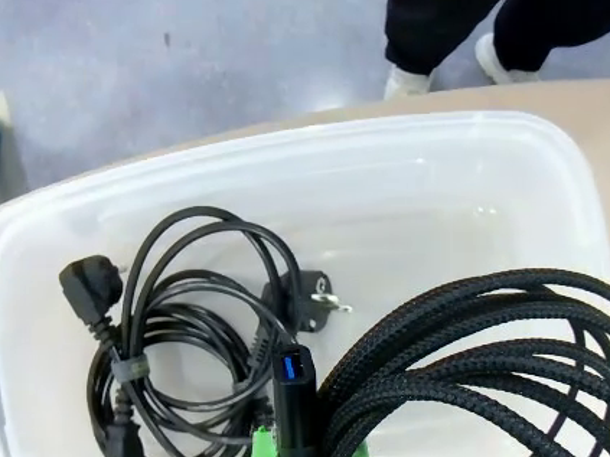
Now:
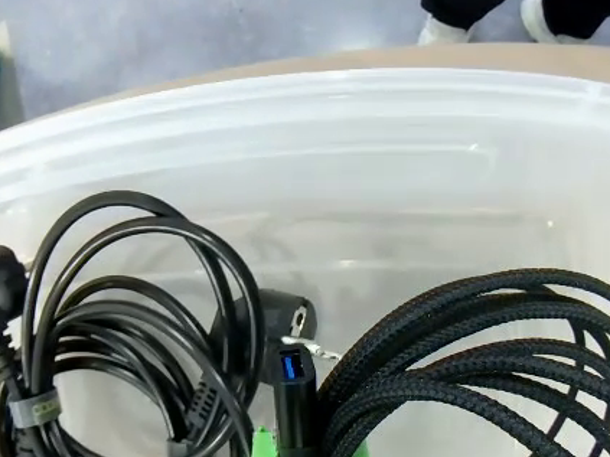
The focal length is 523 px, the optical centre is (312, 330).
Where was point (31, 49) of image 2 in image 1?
[28, 118]
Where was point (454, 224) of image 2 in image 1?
[418, 218]
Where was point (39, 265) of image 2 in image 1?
[138, 263]
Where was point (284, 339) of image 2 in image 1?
[313, 297]
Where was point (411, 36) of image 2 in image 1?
[378, 86]
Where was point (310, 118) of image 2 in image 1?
[325, 151]
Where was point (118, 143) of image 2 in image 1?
[210, 170]
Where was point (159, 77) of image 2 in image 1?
[152, 139]
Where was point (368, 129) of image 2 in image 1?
[358, 155]
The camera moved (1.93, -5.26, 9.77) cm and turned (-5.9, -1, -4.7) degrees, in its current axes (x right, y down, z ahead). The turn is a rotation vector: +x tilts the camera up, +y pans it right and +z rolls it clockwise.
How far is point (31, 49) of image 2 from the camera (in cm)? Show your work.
Same point in image 1: (28, 118)
Lens distortion: too large to triangulate
Estimated depth ≈ 115.7 cm
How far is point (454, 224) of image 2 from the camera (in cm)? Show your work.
Same point in image 1: (418, 218)
Lens distortion: small
Without the rotation = (418, 218) rotated by (5.9, 1, 4.7) degrees = (442, 170)
Disparity in y = 170 - 224 = -54 px
Pixels from centre = 170 - 330 = -160 px
Depth = (focal length × move down - pixels from centre × move ahead) / disparity = (523 × (-5.26) - (-160) × 9.77) / (-54) = (-2750.98 - (-1563.2)) / (-54) = -1187.78 / (-54) = 22.0 cm
